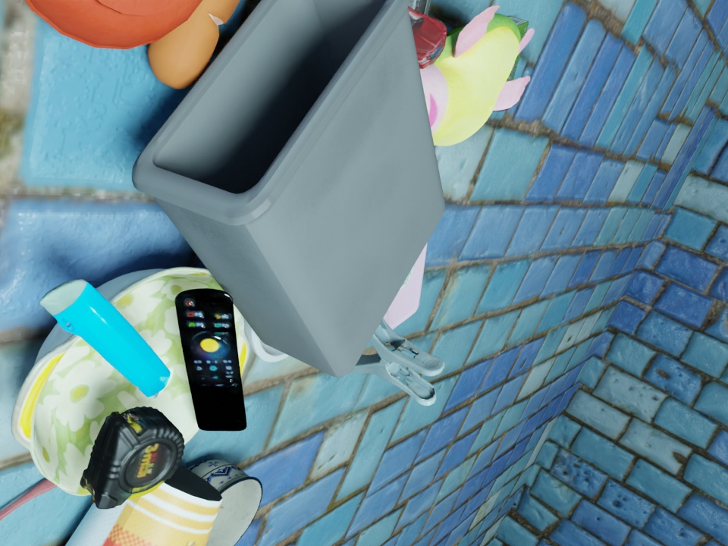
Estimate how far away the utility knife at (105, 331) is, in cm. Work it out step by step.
Edges: (54, 288), (159, 392)
True span parallel to the image plane ~ 9.5 cm
Span in the image = sqrt((159 - 54)**2 + (392 - 288)**2) = 148 px
Focal length ~ 700 px
Distance = focal length * true span / span in the image = 700 * 9.5 / 148 = 44.9 cm
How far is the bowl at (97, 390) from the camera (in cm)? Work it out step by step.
Edges: (208, 271), (58, 487)
True span parallel to the image plane ~ 19.7 cm
Span in the image = sqrt((208 - 58)**2 + (487 - 271)**2) = 263 px
Distance = focal length * true span / span in the image = 700 * 19.7 / 263 = 52.4 cm
